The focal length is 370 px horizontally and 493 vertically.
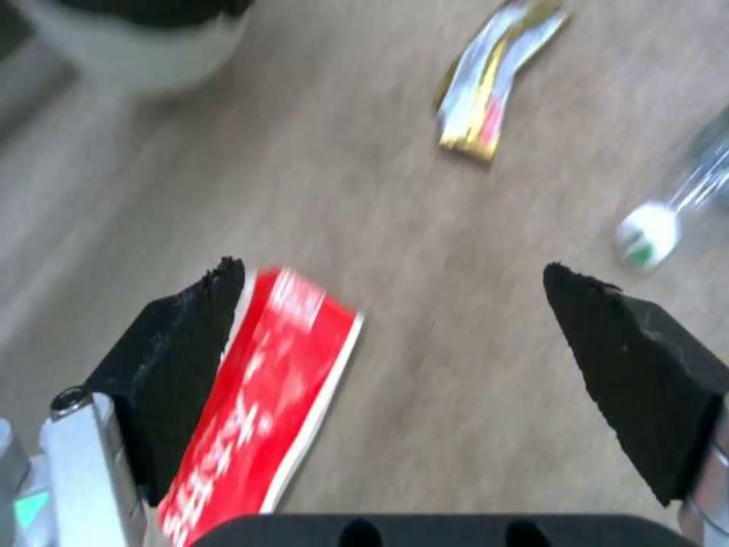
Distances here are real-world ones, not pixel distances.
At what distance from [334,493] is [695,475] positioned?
0.207 metres

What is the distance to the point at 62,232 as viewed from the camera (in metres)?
0.366

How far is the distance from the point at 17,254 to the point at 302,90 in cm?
31.0

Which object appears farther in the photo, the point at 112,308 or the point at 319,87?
the point at 319,87

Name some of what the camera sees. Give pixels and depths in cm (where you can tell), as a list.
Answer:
- small clear bottle (668, 219)
- dark-and-gold wrapper (493, 83): 33.8 cm
- red-and-white wrapper (258, 409): 24.8 cm

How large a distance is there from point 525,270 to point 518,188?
0.195 feet

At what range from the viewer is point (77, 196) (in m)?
0.381

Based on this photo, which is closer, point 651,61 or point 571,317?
point 571,317

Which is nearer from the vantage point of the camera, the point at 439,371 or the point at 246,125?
the point at 439,371

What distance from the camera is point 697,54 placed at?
340mm

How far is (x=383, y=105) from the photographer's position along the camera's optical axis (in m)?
0.369

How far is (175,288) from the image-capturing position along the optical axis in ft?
1.057

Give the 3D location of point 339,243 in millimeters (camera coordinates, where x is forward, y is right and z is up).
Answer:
(316, -23, 20)

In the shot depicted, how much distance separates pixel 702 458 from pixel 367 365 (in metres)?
0.212

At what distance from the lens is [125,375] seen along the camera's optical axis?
71mm

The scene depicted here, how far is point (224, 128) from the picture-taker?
389mm

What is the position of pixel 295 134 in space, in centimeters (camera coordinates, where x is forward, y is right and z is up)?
(37.2, -7.1, 10.7)

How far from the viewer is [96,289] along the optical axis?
1.094ft
